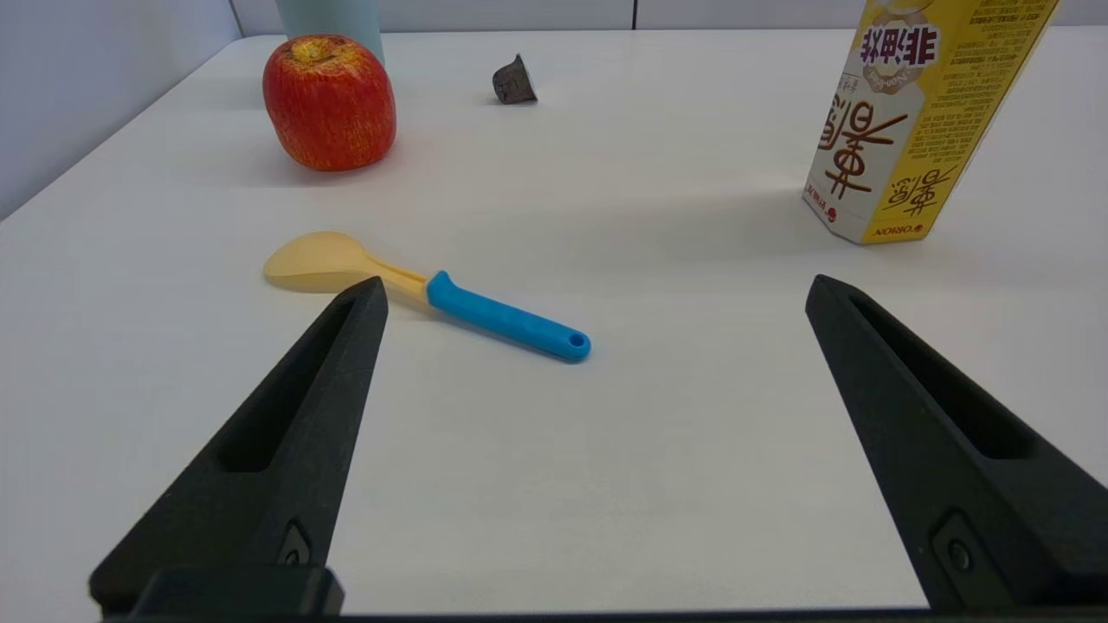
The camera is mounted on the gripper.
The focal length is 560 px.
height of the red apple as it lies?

7.2 centimeters

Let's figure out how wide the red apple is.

7.3 centimeters

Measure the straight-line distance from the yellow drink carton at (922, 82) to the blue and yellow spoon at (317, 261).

29.2 centimeters

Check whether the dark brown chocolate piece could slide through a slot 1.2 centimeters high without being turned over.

no

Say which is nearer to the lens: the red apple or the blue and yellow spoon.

the blue and yellow spoon

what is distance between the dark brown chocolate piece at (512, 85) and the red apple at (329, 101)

15.9 centimeters

